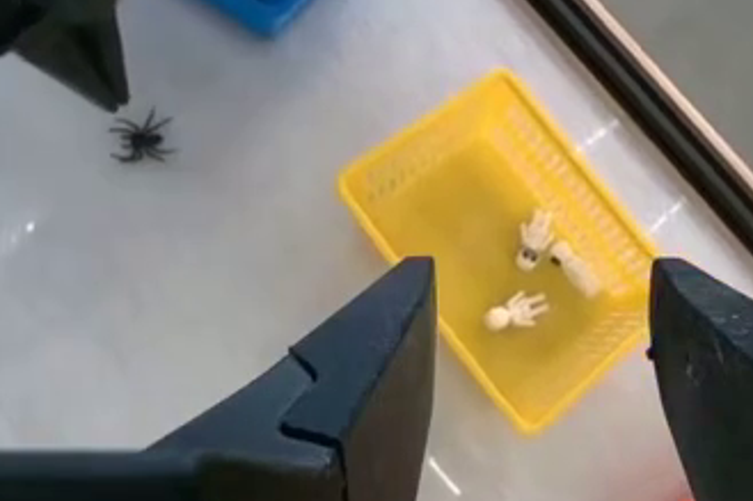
> Exercise: find the lateral displacement from the fingertips to the spider at pixel (140, 138). Answer in centimetres. Use a full sentence.
The off-center distance of the spider at pixel (140, 138) from the gripper centerline is 19.6 centimeters to the left.
> I need to know whether the yellow basket at pixel (500, 257) is less than 40 centimeters from the hand's fingertips.
yes
> How much does the wrist need to advance for the fingertips to be even with the spider at pixel (140, 138) in centimetres? Use a full sentence.
Looking down the gripper's axis, the fingertips are behind the spider at pixel (140, 138) by 27.8 centimeters.
